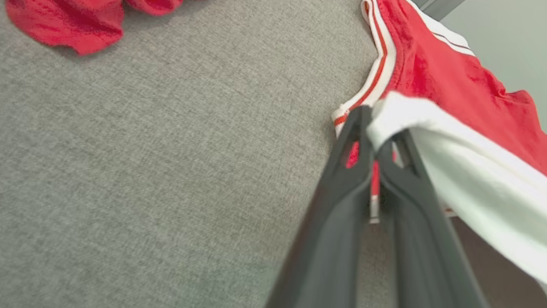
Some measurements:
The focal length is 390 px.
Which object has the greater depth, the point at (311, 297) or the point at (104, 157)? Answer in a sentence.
Of the pair the point at (311, 297) and the point at (104, 157), the one farther out is the point at (104, 157).

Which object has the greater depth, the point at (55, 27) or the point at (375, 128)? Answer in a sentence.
Of the pair the point at (55, 27) and the point at (375, 128), the one farther out is the point at (55, 27).

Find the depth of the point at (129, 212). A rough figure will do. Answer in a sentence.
From the lens, the point at (129, 212) is about 0.16 m away.

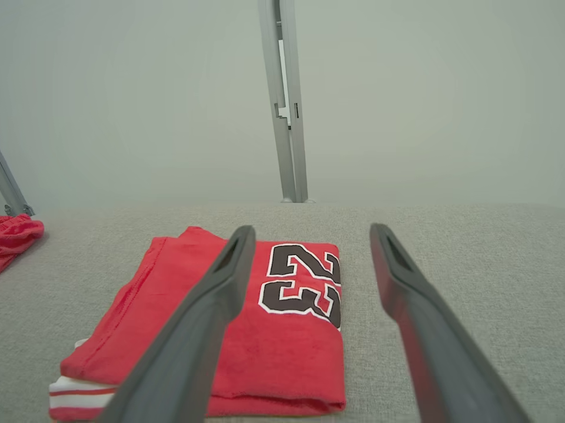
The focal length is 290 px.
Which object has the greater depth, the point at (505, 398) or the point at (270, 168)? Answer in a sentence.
Of the pair the point at (505, 398) and the point at (270, 168), the one farther out is the point at (270, 168).

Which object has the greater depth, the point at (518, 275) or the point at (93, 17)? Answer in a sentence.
Of the pair the point at (518, 275) and the point at (93, 17), the one farther out is the point at (93, 17).

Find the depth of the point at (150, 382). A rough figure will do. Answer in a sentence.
From the lens, the point at (150, 382) is about 0.06 m away.

